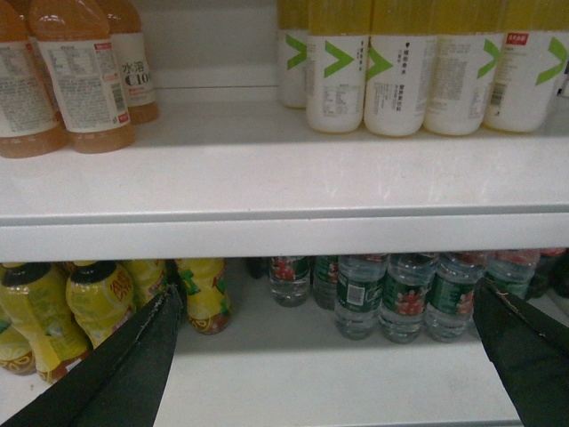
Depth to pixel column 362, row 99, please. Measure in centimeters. 38.5 centimeters.
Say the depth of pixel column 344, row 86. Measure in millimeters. 367 millimeters.
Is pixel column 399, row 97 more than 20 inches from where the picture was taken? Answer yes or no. No.
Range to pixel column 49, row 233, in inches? 10.2 inches.
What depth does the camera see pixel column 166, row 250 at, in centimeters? 26.9 centimeters.
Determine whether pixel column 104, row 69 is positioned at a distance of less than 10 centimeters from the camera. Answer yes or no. No.
